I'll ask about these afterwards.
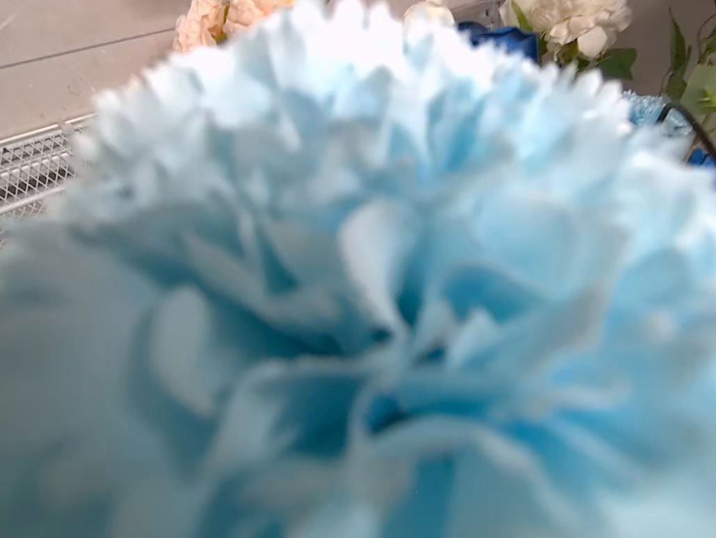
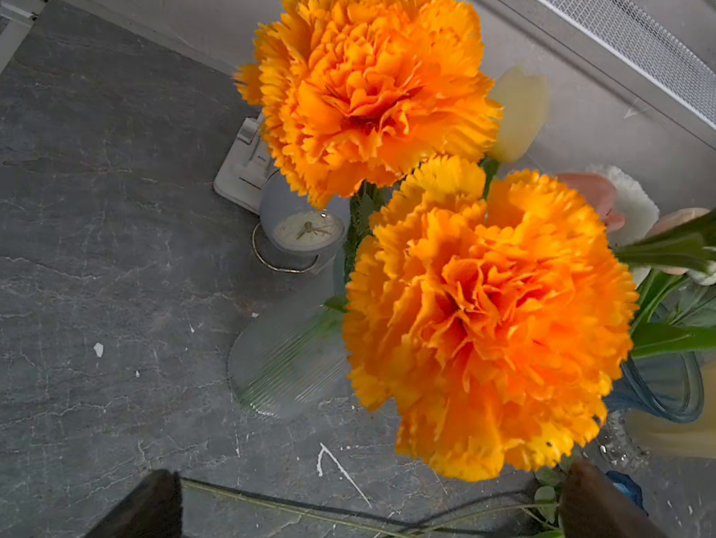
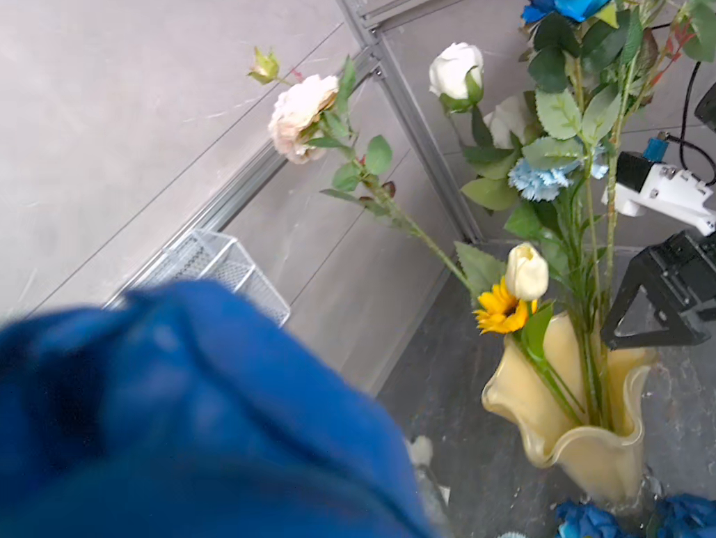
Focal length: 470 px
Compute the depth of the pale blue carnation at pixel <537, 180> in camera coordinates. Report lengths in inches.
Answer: 14.4 in
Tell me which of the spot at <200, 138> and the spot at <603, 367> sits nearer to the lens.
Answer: The spot at <603, 367>
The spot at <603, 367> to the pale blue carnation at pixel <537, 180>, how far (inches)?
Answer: 7.9 in
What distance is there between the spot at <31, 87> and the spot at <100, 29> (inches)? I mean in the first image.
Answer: 2.9 in
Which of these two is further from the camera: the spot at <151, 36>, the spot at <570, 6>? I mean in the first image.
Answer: The spot at <151, 36>
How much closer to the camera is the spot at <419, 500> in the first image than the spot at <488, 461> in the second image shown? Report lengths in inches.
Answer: 2.2 in
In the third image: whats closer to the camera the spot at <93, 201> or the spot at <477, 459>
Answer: The spot at <93, 201>
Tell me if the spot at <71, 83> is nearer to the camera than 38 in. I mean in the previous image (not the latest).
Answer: Yes
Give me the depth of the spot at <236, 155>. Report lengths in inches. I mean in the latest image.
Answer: 26.5 in
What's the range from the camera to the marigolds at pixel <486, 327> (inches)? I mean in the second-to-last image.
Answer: 4.2 in
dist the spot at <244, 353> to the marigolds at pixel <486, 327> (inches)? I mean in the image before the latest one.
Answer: 12.9 in
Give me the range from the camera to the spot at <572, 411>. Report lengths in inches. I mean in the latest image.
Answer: 19.6 in
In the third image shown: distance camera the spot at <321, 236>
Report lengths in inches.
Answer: 31.0 in
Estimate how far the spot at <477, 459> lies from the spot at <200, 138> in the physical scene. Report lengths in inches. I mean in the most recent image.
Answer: 22.2 in
